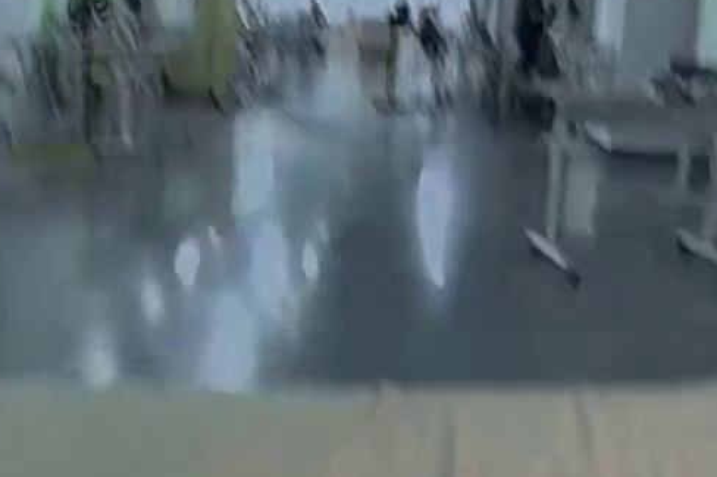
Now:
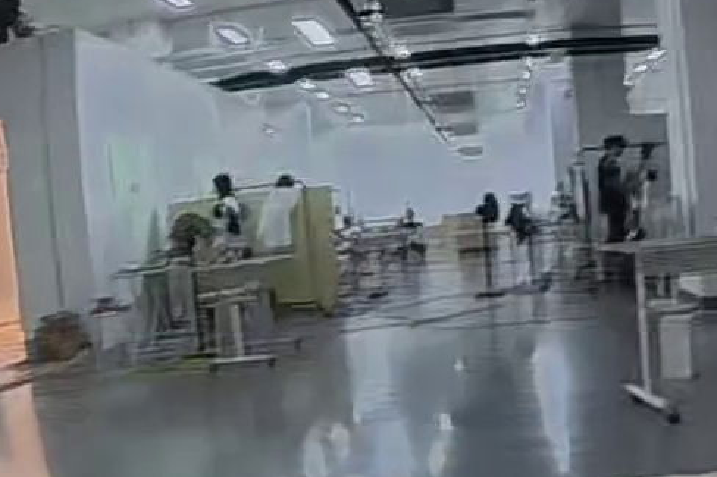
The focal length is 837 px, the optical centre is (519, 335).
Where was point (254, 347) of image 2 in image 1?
[141, 136]
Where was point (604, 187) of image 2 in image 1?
[523, 14]
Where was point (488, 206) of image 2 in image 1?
[400, 14]
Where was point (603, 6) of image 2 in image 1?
out of view
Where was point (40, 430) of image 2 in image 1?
out of view
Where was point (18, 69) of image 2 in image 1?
out of view
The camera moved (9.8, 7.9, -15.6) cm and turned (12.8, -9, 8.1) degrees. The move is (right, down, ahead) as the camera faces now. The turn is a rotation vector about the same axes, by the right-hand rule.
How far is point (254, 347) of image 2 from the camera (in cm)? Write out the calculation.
Match in image 1: (141, 136)
Lens distortion: too large to triangulate
Estimated depth ≈ 599.6 cm
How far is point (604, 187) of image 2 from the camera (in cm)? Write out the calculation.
Match in image 1: (523, 14)
Lens distortion: too large to triangulate
Estimated depth ≈ 718.6 cm
